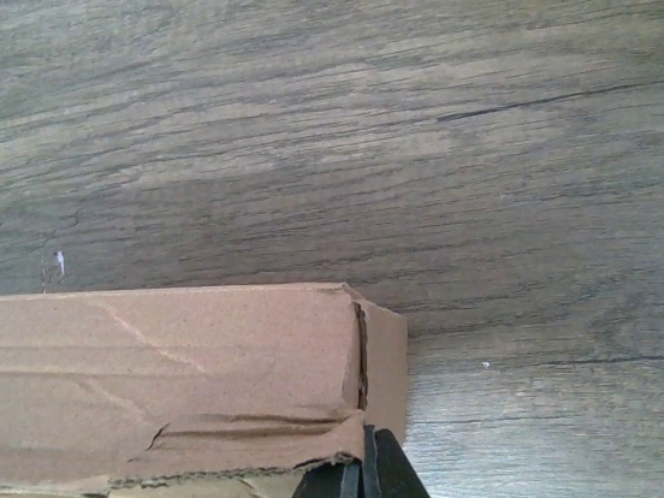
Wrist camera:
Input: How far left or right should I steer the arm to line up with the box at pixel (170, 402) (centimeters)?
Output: left: 4cm
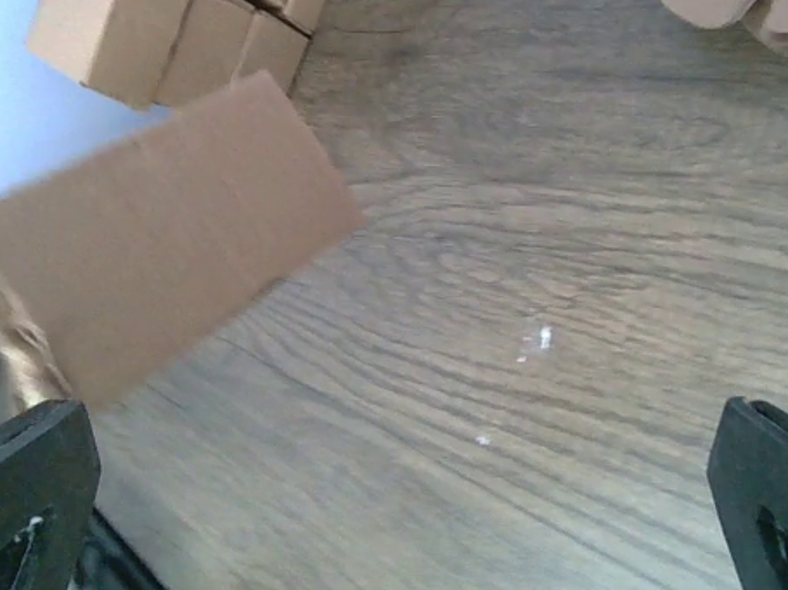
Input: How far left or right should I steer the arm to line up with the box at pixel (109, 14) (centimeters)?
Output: left: 20cm
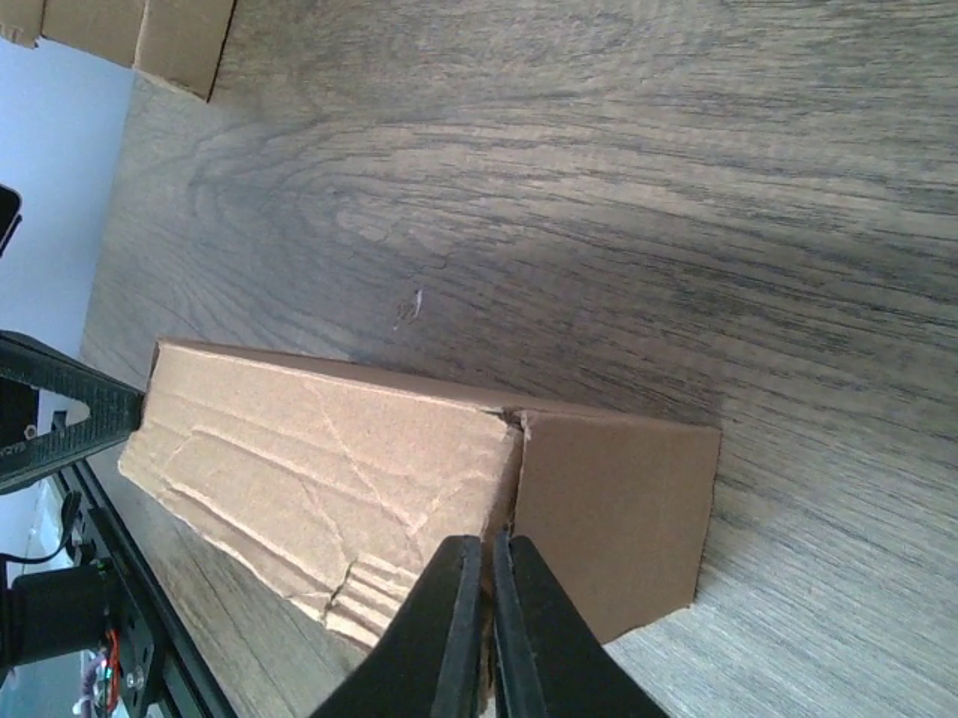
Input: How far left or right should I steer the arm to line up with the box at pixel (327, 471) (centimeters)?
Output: left: 4cm
